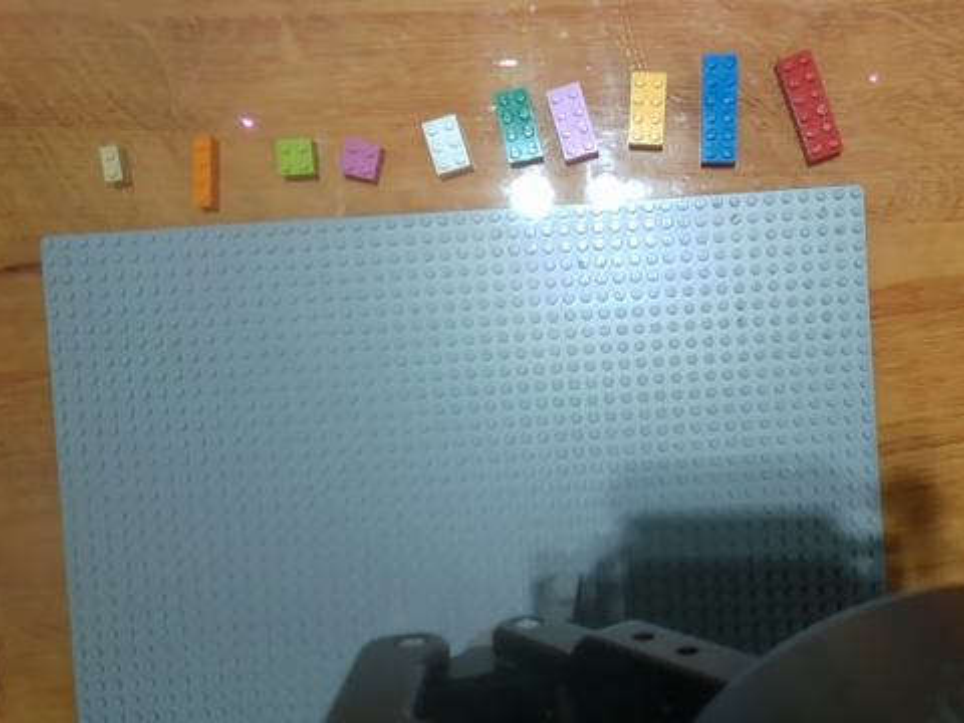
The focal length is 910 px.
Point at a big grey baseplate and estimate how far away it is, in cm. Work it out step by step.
Position in the image: (462, 402)
Edges: (60, 487), (876, 435)
Apparent size = √((876 - 60)² + (487 - 435)²) = 818 px
Physical size ≈ 38.4 cm
Distance from the camera = focal length × physical size / apparent size = 910 × 38.4 / 818 = 42.7 cm
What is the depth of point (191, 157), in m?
0.427
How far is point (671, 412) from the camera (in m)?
0.426
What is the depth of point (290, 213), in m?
0.427
